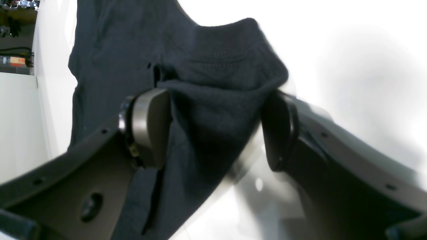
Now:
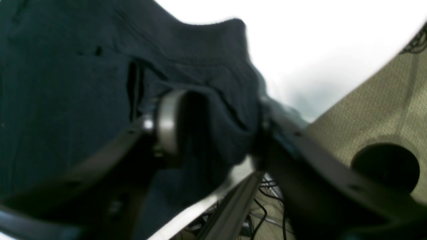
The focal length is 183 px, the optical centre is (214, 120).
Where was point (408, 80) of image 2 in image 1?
out of view
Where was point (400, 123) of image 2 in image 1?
out of view
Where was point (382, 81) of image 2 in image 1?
out of view
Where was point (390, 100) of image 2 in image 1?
out of view
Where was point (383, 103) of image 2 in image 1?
out of view
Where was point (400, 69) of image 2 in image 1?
out of view
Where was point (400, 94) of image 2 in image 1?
out of view
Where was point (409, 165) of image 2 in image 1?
out of view
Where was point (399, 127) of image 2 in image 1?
out of view
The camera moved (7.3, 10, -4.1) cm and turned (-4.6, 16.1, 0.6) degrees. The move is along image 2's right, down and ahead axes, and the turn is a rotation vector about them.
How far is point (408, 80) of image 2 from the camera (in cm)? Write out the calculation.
Same point in image 1: out of view, so can't triangulate
Depth by eye ≈ 63.3 cm
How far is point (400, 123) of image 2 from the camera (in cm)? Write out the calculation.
Same point in image 1: out of view, so can't triangulate
Depth by eye ≈ 65.3 cm
